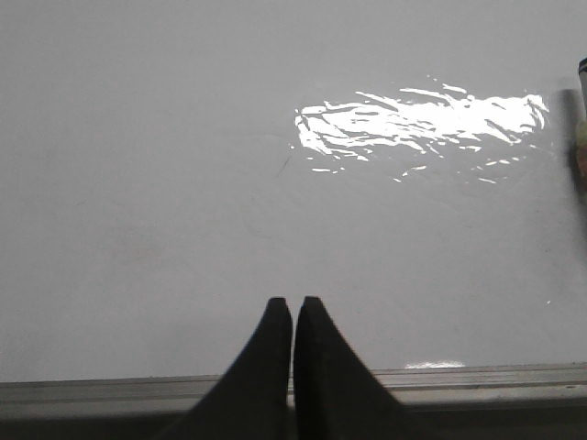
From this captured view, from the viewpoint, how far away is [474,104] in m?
0.311

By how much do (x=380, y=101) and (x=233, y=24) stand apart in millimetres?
119

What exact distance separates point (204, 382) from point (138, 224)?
0.098 meters

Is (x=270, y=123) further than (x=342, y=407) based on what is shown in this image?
Yes

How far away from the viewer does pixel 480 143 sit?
301 millimetres

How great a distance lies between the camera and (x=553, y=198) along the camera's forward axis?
0.951 feet

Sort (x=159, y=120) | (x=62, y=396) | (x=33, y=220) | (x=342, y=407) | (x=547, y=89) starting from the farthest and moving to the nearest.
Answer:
(x=547, y=89)
(x=159, y=120)
(x=33, y=220)
(x=62, y=396)
(x=342, y=407)

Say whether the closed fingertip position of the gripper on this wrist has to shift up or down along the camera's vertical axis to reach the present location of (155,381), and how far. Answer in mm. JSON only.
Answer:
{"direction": "down", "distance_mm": 64}

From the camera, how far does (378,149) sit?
297mm

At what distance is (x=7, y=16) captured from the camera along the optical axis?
31.6cm

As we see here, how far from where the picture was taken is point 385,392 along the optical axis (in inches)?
2.93

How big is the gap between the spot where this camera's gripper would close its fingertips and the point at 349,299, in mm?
154

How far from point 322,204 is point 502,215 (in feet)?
0.370

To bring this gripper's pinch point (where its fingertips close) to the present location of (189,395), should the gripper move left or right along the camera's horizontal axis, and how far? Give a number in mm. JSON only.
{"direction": "left", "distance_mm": 56}

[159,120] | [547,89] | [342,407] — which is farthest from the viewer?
[547,89]

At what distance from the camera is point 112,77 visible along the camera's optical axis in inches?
11.91

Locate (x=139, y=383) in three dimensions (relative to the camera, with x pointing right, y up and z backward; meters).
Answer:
(-0.082, -0.097, -0.243)

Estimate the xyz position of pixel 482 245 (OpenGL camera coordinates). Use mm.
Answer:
(116, -27, -278)

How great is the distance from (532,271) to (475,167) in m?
0.072

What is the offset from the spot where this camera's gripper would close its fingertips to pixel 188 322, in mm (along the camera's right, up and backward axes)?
(-59, -35, -138)

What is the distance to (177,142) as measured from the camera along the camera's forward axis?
0.949ft

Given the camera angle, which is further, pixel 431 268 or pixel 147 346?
pixel 431 268

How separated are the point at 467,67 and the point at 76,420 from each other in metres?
0.323

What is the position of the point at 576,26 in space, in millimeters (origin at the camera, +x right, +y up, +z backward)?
(207, 129, -334)

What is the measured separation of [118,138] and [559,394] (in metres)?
0.298

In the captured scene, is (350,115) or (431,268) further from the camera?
(350,115)

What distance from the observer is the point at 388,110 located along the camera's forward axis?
0.306 m
